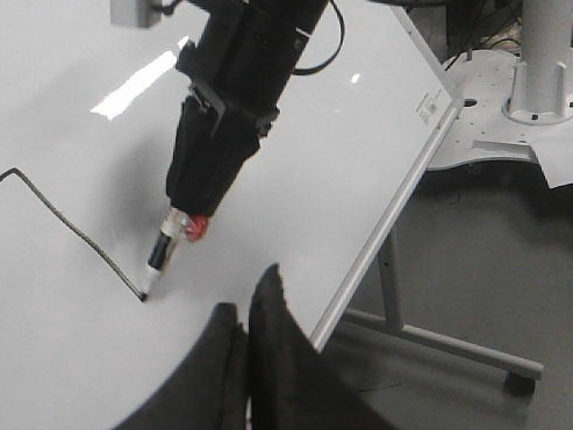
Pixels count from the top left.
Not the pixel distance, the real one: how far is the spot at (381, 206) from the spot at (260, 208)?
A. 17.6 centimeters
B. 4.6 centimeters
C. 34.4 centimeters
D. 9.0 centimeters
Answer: A. 17.6 centimeters
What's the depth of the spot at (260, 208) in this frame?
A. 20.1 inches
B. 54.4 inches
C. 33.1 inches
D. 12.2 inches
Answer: A. 20.1 inches
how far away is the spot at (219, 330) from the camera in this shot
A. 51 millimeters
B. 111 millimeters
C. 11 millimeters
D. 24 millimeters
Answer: B. 111 millimeters
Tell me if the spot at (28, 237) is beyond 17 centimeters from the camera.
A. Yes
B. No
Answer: A. Yes
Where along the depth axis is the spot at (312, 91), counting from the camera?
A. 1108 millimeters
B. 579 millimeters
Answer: B. 579 millimeters
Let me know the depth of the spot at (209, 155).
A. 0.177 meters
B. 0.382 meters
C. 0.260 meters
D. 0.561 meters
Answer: B. 0.382 meters
